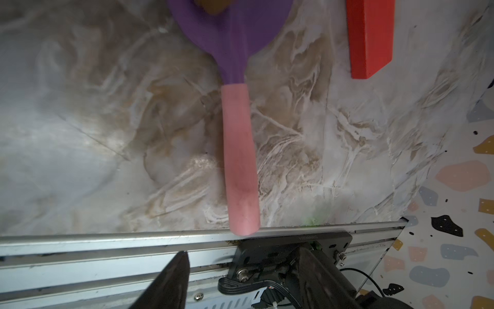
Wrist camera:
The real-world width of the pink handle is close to 2.2 cm.
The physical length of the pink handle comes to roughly 9.9 cm.
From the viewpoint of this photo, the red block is 12.1 cm away.
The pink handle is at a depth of 11.7 cm.
